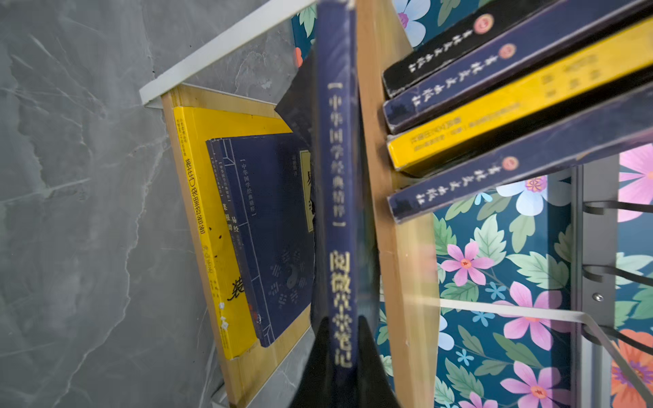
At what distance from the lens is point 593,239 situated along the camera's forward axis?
276 mm

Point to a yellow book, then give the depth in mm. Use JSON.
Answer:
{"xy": [212, 177], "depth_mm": 196}

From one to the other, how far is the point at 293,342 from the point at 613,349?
0.329 meters

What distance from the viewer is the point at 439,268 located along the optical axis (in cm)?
40.0

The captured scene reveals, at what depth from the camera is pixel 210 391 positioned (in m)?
0.235

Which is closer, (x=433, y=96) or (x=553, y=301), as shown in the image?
(x=433, y=96)

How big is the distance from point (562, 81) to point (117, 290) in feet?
0.938

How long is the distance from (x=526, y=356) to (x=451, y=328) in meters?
0.110

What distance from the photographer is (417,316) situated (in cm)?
15.8

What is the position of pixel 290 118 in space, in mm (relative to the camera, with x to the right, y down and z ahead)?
(-38, -55, 170)

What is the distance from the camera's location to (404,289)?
12.9 centimetres

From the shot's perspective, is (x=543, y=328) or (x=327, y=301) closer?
(x=327, y=301)

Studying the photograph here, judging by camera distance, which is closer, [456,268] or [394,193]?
[394,193]

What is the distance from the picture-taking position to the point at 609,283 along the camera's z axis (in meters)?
0.277

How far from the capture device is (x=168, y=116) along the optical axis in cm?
18.6

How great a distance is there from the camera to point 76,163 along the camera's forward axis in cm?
16.0

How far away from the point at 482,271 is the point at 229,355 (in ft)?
1.207

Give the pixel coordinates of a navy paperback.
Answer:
[337,177]

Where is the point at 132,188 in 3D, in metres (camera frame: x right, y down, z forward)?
(-0.171, -0.007, 0.187)
